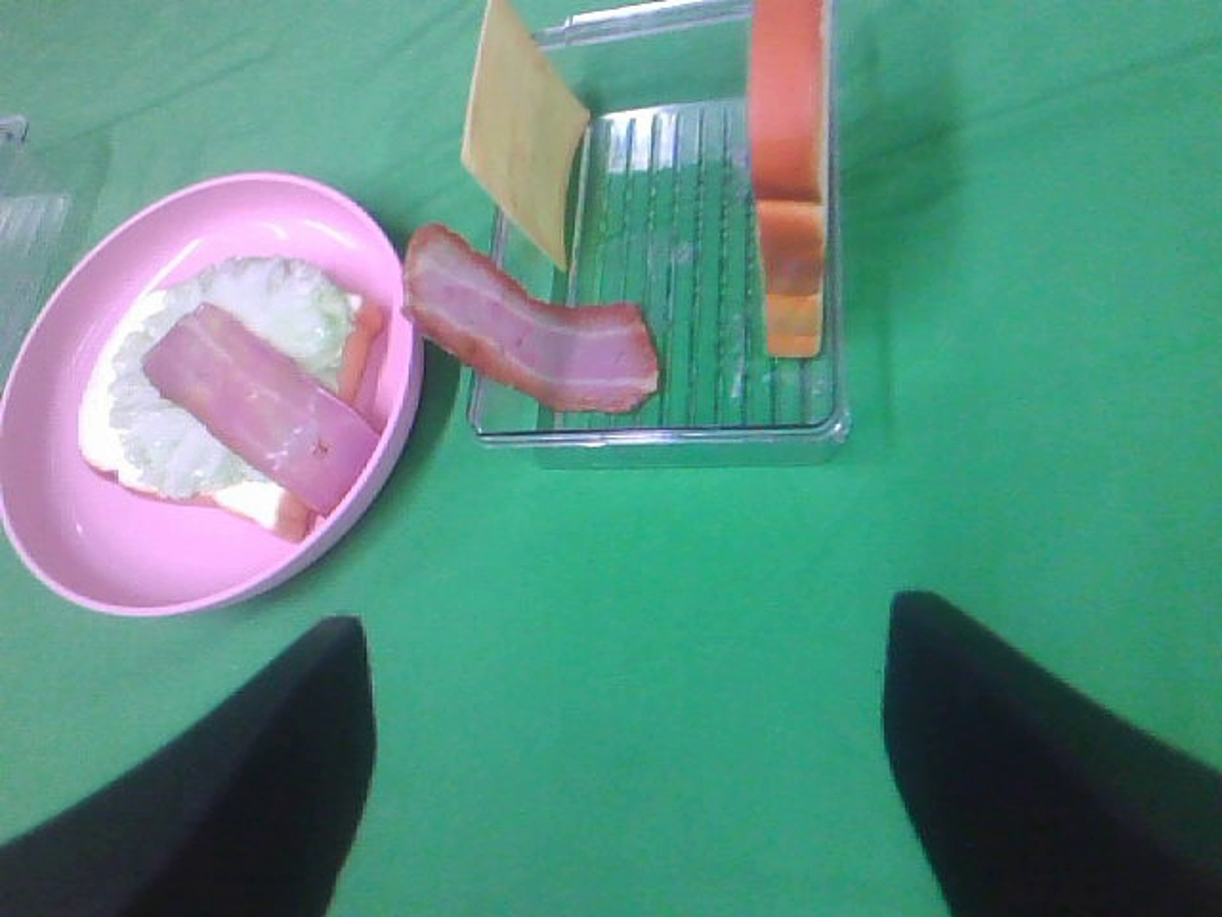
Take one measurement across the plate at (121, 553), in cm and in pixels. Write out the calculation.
Physical size ≈ 20.0 cm
Edges: (36, 575), (380, 230)
Size in pixels = √((380 − 36)² + (575 − 230)²) = 487 px
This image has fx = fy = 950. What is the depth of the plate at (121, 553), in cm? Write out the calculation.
Depth = focal length × physical size / size in pixels = 950 × 20.0 / 487 = 39.0 cm
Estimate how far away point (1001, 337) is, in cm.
34.9
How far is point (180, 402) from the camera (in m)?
0.411
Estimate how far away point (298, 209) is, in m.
0.450
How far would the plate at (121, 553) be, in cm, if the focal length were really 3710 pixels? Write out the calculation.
Depth = focal length × physical size / size in pixels = 3710 × 20.0 / 487 = 152.4 cm
